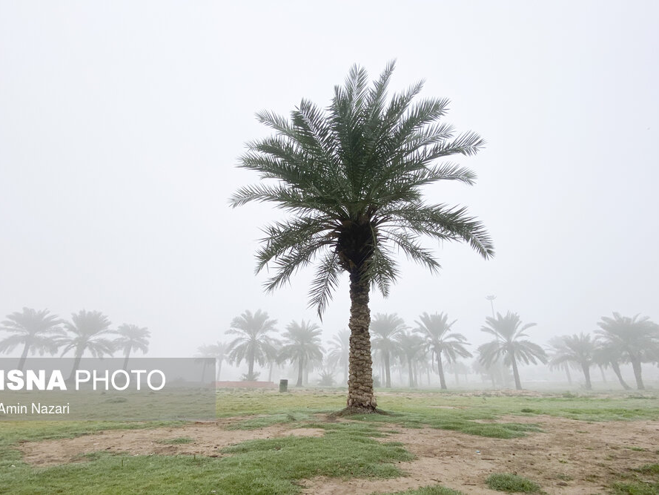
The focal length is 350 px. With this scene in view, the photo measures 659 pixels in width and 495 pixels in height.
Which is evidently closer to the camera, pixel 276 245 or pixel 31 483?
pixel 31 483

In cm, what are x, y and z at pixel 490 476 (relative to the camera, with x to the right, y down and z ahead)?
(225, 319, 496)

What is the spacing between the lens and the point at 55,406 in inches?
644

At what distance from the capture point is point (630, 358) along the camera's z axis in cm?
3797

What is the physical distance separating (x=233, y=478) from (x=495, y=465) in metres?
4.07

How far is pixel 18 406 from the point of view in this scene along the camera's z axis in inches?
635

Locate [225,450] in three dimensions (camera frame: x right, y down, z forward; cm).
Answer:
(-192, 374, 655)

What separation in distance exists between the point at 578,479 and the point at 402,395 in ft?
72.9

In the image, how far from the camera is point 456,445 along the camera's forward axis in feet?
23.1

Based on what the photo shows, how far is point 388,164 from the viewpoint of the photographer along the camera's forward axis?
11.4 metres

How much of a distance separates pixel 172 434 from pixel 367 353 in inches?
233

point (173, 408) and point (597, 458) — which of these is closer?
point (597, 458)

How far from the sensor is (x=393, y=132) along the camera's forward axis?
37.4 ft

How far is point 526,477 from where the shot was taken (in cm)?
503

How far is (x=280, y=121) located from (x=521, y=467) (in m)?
11.4

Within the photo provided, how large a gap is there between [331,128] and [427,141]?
11.2 feet

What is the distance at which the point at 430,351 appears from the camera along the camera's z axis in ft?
140

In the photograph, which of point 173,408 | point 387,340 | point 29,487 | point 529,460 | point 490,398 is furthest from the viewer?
point 387,340

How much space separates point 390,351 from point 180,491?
1619 inches

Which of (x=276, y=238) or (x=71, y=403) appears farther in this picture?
(x=71, y=403)

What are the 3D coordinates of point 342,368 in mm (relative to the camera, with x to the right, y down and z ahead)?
(2623, 24889, 73254)

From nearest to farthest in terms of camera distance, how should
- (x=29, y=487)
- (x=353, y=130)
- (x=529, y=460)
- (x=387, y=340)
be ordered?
(x=29, y=487)
(x=529, y=460)
(x=353, y=130)
(x=387, y=340)

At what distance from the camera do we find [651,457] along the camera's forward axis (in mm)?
5925
